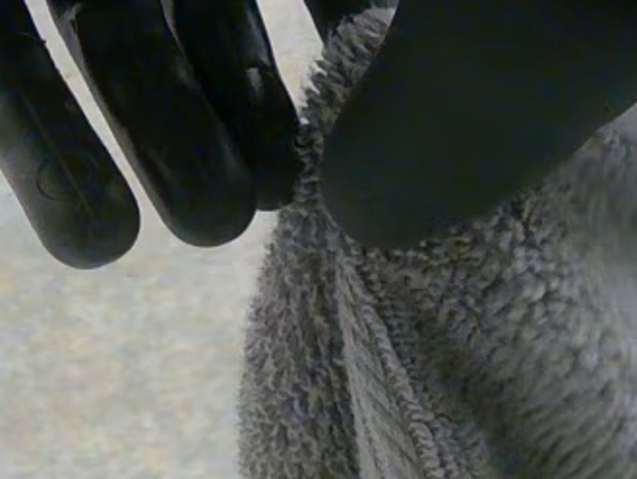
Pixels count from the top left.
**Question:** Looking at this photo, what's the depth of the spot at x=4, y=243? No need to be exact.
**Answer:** 0.73 m.

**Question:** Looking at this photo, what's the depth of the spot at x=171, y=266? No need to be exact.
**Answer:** 0.76 m.

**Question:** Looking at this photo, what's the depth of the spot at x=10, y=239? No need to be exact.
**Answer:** 0.73 m.

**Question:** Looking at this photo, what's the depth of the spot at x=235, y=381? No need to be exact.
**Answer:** 0.77 m.

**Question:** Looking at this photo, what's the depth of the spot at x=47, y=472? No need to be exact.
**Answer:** 0.73 m.

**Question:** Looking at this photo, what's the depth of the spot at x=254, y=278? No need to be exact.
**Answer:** 0.77 m.

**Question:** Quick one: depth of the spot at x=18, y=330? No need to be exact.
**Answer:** 0.73 m.

